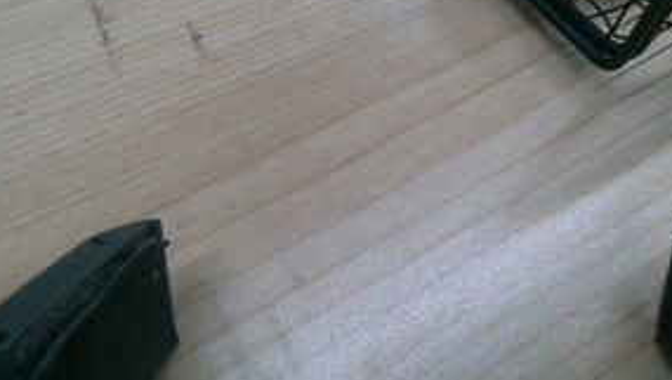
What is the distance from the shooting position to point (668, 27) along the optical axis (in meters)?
0.128

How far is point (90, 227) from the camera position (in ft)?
0.366

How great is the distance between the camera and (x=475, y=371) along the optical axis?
0.092 m

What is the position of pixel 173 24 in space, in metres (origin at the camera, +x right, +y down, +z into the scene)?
(-0.043, -0.044, 0.139)

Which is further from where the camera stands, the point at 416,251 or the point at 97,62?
the point at 97,62

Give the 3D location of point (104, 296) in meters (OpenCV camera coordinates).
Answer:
(-0.030, 0.014, 0.067)

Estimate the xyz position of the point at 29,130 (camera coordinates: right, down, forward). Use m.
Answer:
(-0.072, -0.014, 0.125)

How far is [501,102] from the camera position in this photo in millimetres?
122

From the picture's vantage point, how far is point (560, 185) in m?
0.110

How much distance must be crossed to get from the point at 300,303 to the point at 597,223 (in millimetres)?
64

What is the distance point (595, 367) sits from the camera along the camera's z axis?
91 mm

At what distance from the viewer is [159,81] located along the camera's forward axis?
0.130m

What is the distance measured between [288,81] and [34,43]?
0.227 feet

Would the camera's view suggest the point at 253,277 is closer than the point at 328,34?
Yes

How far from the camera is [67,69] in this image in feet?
0.438

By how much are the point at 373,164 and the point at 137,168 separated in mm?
53

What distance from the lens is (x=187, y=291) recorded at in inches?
4.06

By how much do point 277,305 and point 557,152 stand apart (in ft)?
0.231

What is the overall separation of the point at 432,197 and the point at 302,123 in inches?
1.38

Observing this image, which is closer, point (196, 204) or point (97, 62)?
point (196, 204)

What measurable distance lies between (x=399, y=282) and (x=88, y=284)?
0.187 ft
